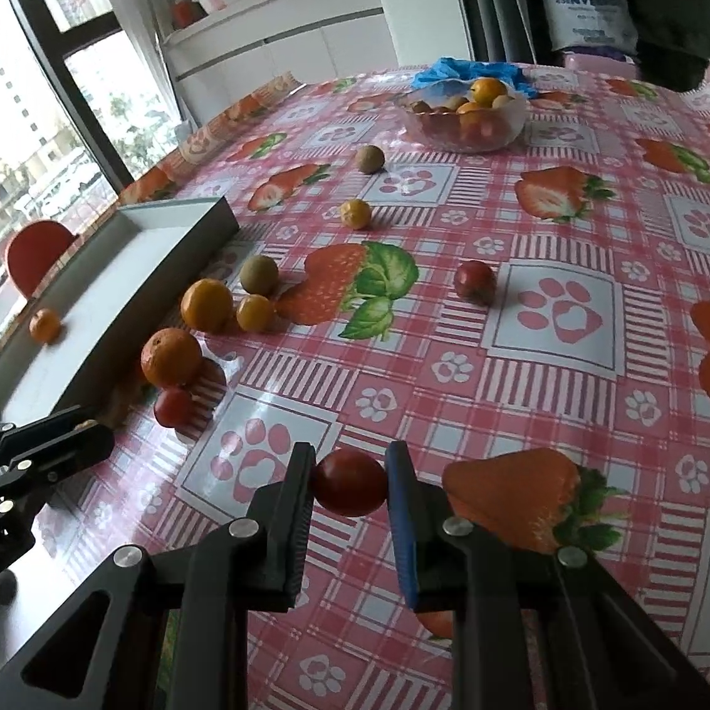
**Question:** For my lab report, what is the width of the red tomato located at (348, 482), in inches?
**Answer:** ~0.9 inches

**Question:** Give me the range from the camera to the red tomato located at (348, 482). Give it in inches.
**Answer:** ~4.4 inches

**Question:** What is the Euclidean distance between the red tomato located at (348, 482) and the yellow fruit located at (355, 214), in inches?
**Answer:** ~8.0 inches

